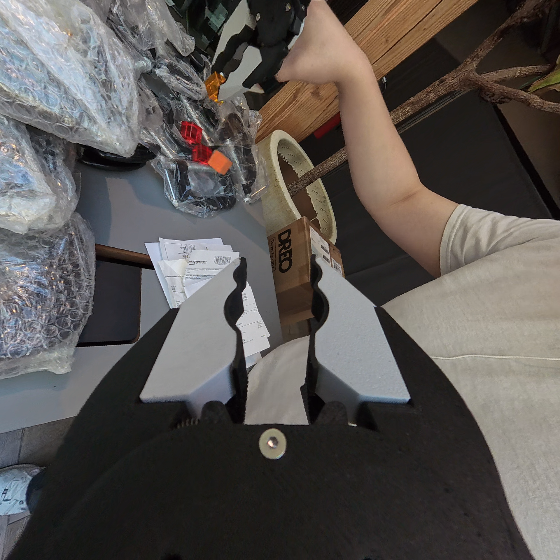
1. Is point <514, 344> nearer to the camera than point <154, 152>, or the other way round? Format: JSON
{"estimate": "point <514, 344>"}
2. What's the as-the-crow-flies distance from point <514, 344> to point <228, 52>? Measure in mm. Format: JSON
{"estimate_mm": 488}
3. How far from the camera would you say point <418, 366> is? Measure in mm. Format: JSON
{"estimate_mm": 70}
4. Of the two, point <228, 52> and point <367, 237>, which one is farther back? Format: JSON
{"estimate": "point <367, 237>"}
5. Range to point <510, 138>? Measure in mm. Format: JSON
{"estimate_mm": 3413}
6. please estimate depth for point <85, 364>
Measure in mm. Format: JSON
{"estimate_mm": 234}
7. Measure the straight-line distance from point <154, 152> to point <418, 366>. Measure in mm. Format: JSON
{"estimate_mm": 396}
